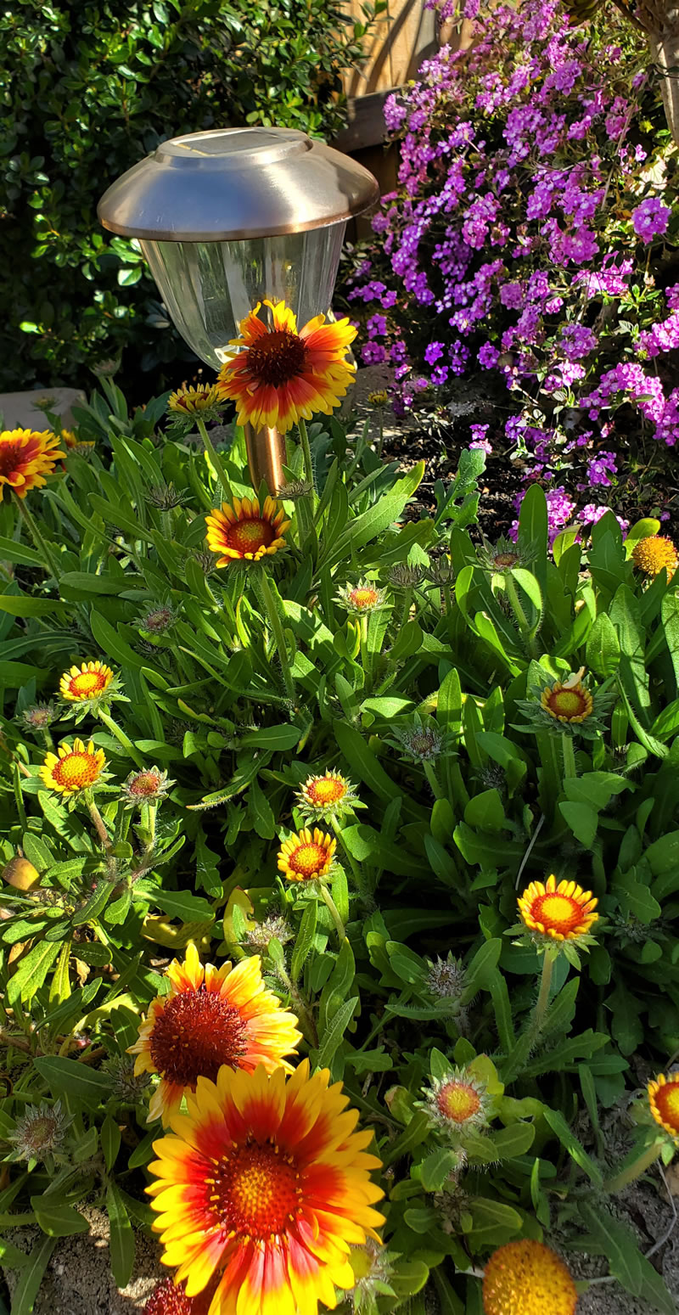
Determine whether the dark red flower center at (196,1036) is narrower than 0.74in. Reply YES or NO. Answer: NO
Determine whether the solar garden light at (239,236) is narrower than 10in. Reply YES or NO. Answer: YES
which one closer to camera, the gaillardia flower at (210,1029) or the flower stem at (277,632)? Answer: The gaillardia flower
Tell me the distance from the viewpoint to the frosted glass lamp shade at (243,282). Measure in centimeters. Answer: ~61cm
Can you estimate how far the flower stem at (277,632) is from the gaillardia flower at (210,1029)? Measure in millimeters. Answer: ~220mm
